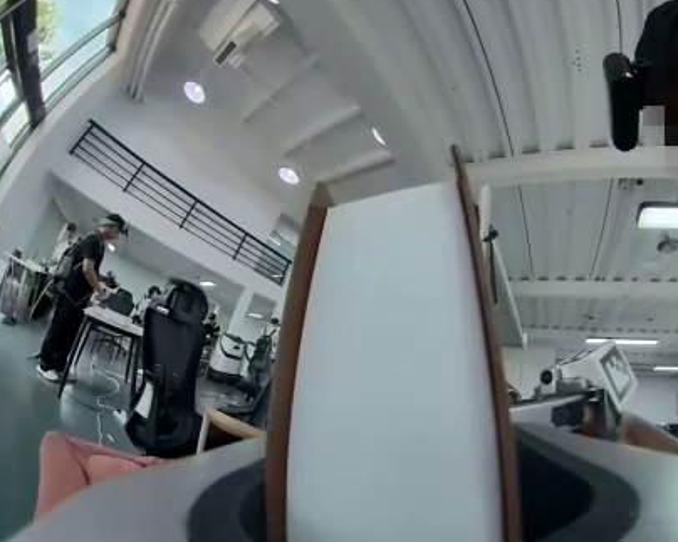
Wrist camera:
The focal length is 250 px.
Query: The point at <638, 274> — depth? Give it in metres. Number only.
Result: 1.56
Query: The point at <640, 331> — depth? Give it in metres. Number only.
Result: 2.34
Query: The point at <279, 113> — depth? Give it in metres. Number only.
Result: 5.74
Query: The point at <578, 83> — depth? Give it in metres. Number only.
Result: 0.82
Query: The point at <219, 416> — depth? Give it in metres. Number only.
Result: 0.92
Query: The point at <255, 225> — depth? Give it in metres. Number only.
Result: 7.02
